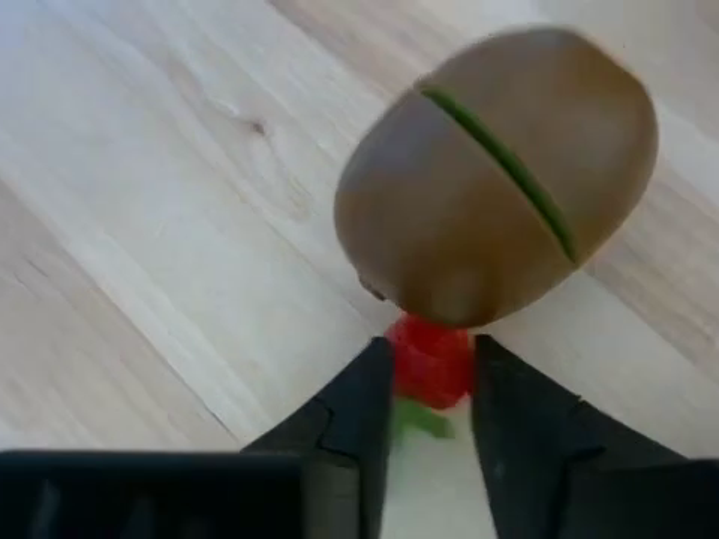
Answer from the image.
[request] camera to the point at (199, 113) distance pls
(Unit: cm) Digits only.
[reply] 14.4
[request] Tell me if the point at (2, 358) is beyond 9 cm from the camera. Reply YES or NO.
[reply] YES
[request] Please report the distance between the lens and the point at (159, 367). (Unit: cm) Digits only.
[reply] 13.7
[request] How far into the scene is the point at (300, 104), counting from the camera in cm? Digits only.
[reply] 13.8
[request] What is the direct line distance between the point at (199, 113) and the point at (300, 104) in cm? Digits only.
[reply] 3.0
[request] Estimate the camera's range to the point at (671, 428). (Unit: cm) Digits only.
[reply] 10.8
